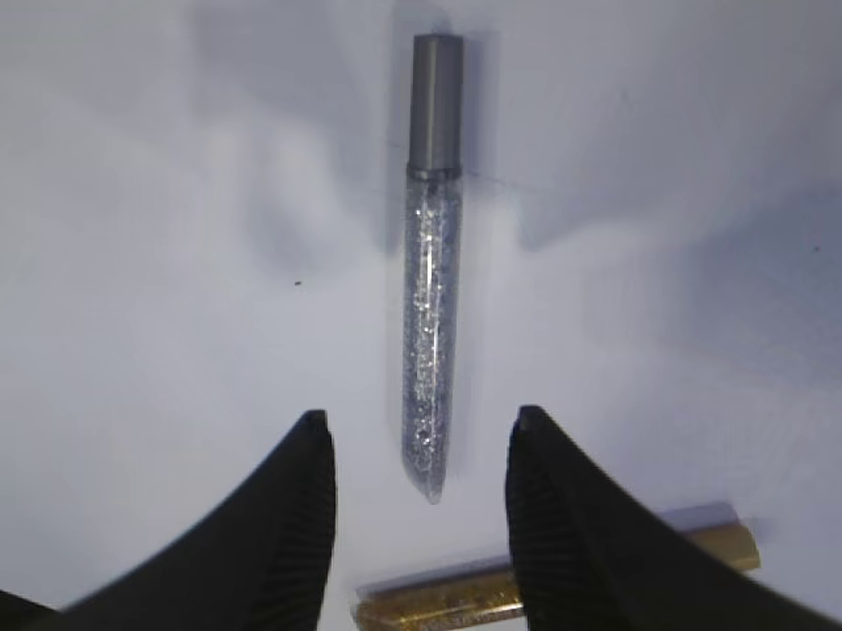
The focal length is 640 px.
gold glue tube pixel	(471, 600)
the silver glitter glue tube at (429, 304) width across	0.6 in.
